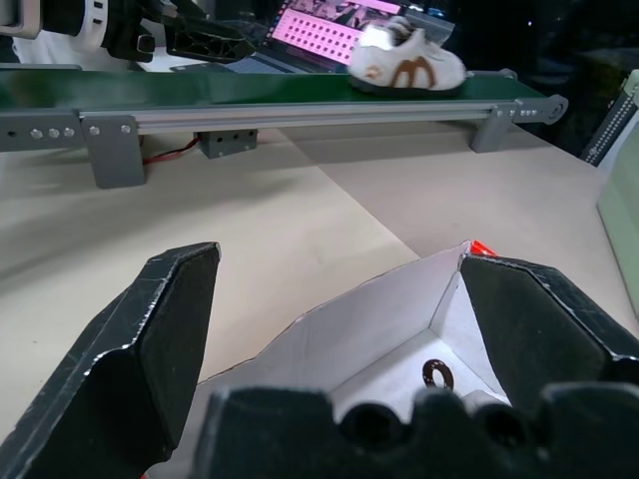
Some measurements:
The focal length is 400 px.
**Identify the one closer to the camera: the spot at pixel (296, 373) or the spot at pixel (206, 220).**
The spot at pixel (296, 373).

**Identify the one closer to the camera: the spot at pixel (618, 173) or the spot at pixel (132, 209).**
The spot at pixel (132, 209).

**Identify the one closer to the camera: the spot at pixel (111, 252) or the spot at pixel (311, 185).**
The spot at pixel (111, 252).

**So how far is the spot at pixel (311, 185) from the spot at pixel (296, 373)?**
247 mm.

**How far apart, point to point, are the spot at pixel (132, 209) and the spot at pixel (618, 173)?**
488 mm.

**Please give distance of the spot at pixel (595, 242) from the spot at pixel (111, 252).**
455 mm.

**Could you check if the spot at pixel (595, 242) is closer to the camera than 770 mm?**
Yes.

